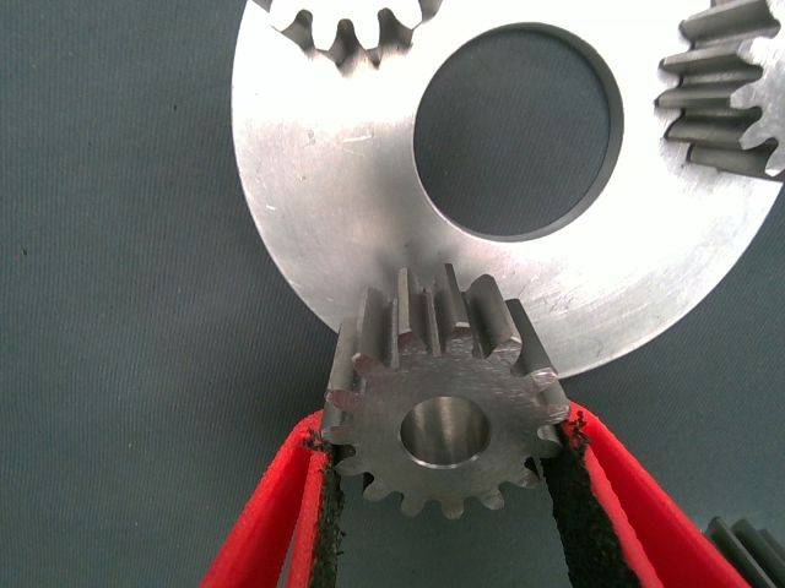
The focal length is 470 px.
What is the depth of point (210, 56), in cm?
11.1
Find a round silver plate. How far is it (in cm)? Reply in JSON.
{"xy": [604, 278], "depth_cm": 12.4}
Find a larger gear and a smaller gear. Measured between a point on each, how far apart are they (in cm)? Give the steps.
Larger gear: at (415, 429), depth: about 8.5 cm
Smaller gear: at (331, 25), depth: about 7.9 cm
Gap across the image: about 7.2 cm
Depth gap = 8.5 - 7.9 = 0.6 cm
Straight-line distance = sqrt(gap across the image^2 + depth gap^2) = sqrt(7.2^2 + 0.6^2) = 7.2 cm
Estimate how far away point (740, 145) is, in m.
0.086
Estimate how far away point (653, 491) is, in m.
0.066
